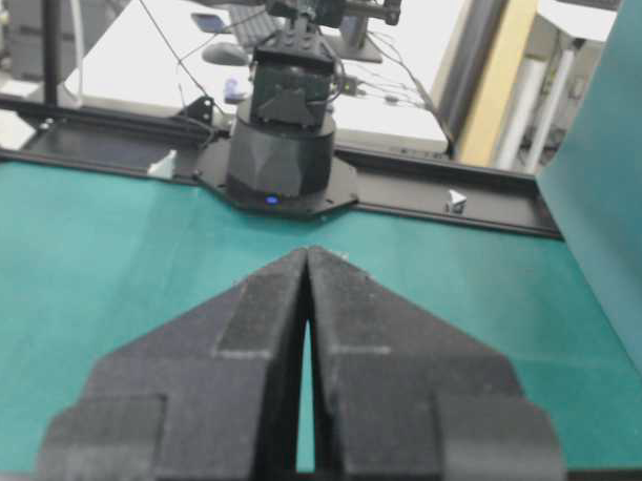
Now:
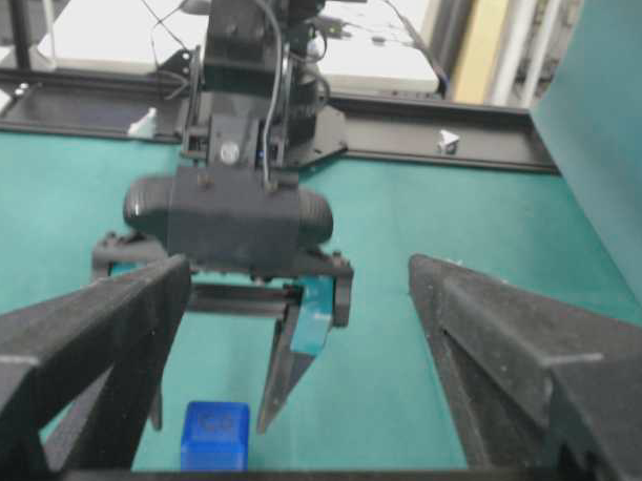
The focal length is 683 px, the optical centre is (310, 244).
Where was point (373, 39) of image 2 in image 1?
[386, 98]
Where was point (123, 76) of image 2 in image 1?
[145, 117]
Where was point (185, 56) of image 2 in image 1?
[207, 102]
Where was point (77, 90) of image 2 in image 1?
[100, 128]
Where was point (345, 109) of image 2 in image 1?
[357, 164]
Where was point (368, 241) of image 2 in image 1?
hidden
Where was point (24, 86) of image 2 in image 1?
[50, 121]
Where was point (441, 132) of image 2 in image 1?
[449, 192]
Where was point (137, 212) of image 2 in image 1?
moved
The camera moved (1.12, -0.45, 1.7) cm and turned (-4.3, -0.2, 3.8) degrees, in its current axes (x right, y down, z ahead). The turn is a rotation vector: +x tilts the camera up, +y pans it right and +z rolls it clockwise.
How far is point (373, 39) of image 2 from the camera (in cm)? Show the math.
In image 1: (386, 98)
Lens distortion: small
Without the rotation = (386, 98) rotated by (4.3, 0.2, -3.8) degrees = (378, 38)
Disparity in x = 378 - 373 = 5 px, too small to triangulate
Estimated depth ~ 115.5 cm
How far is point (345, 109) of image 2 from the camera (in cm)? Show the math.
In image 1: (357, 164)
Lens distortion: small
Without the rotation = (357, 164) rotated by (4.3, 0.2, -3.8) degrees = (353, 108)
Disparity in x = 353 - 345 = 8 px, too small to triangulate
Estimated depth ~ 86.5 cm
